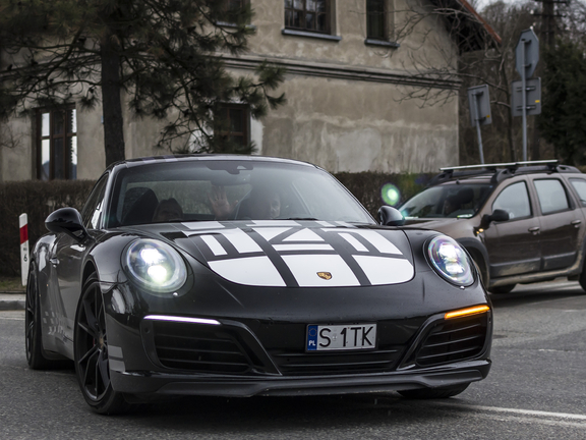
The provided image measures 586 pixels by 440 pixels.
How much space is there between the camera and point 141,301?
444 cm

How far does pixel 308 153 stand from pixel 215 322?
65.7ft

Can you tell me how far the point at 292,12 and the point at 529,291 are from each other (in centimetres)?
1240

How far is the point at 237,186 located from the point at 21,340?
4.03 m

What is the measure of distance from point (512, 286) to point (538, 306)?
6.14 ft

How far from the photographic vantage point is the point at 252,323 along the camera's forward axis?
4357 millimetres

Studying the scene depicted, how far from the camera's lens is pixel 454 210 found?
1170 cm

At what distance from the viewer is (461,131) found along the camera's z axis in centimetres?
4943

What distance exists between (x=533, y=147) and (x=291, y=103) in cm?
1216

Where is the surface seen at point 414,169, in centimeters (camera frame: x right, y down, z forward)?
(335, -139, 2654)

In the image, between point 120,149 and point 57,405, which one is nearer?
point 57,405

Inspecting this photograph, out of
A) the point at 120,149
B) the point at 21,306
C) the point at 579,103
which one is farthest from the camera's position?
the point at 579,103

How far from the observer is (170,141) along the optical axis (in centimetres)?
1718

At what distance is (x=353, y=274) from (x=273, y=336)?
53 cm

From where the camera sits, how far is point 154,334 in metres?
4.39

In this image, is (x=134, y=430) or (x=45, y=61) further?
(x=45, y=61)

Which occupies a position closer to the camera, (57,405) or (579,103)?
(57,405)

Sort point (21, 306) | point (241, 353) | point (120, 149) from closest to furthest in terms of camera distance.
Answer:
point (241, 353)
point (21, 306)
point (120, 149)

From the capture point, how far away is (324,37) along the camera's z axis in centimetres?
2429

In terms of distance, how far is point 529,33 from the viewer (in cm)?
1543

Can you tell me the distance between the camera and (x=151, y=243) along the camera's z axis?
4.73 m

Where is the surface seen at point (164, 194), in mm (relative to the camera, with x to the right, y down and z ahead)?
(-762, -154, 5714)

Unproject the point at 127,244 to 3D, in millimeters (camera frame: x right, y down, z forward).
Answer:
(-822, 124, 4800)
